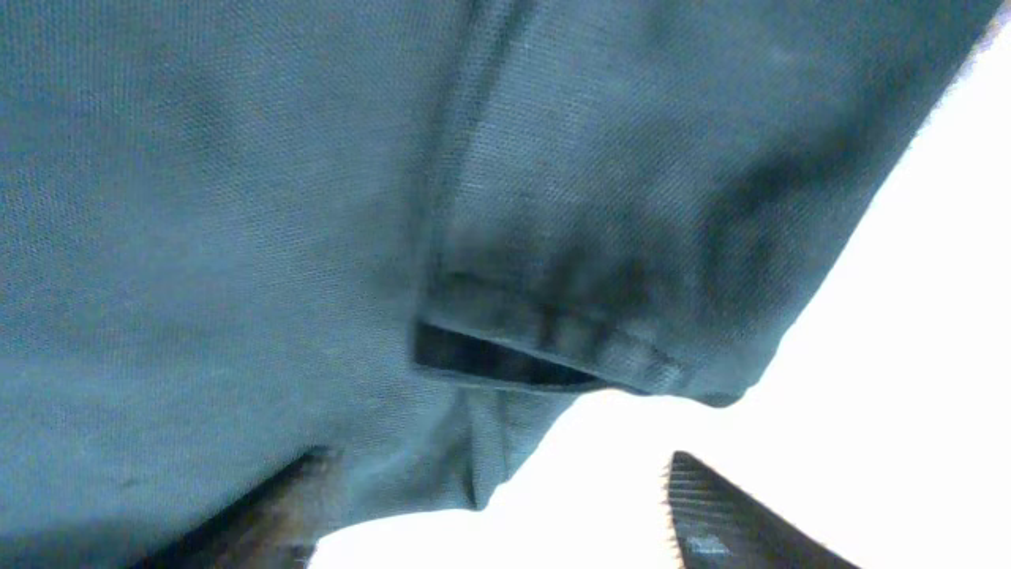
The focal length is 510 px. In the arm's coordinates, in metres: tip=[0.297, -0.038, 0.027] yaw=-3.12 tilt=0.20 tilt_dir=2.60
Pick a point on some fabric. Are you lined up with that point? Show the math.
Fabric: at (390, 220)
Where the gripper would land: (478, 365)
Error right in the image: about -0.017 m
Error up in the image: about 0.034 m
Image right, in the arm's axes = (cos(yaw), sin(yaw)) = (cos(-3.12), sin(-3.12)) = (-1.000, -0.022)
Image up, in the arm's axes = (-sin(yaw), cos(yaw)) = (0.022, -1.000)
Move = error right * image right + error up * image up = -0.017 * (-1.000, -0.022) + 0.034 * (0.022, -1.000) = (0.018, -0.034) m
New position = tip + move = (0.297, -0.038) + (0.018, -0.034) = (0.315, -0.072) m
Distance to move = sqrt(0.018^2 + (-0.034)^2) = 0.038 m
Lined up (within 0.02 m)? 0.038 >= 0.02, so no
